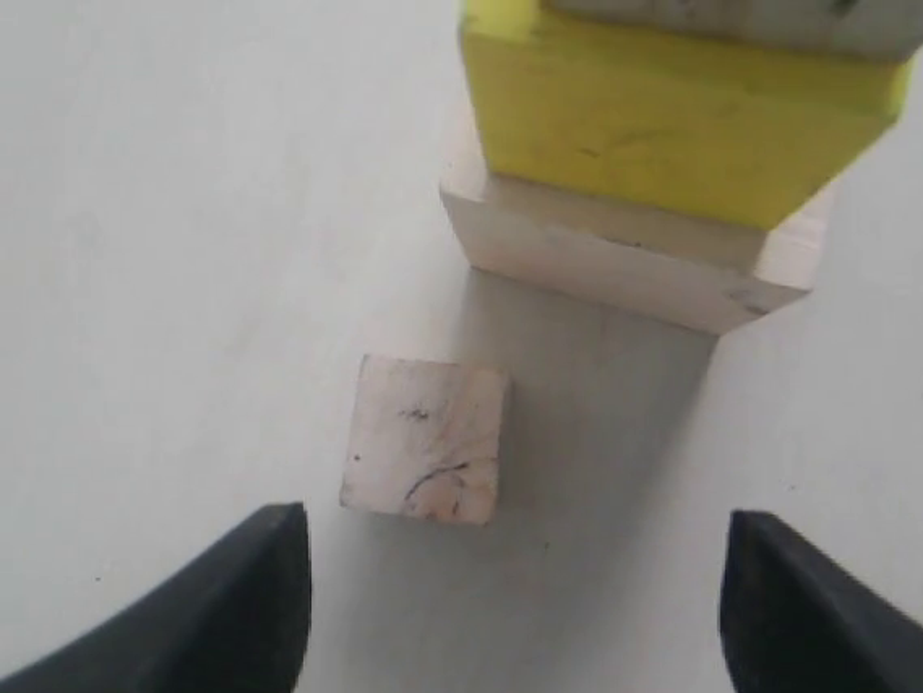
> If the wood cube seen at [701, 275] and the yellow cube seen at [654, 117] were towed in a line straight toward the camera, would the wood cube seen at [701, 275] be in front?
no
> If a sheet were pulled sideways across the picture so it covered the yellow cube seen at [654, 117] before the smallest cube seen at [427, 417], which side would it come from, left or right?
right
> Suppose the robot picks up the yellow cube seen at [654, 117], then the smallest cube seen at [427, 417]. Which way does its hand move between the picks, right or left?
left
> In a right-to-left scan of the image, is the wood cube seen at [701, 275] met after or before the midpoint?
before
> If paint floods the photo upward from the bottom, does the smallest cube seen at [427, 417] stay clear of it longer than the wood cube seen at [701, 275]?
no
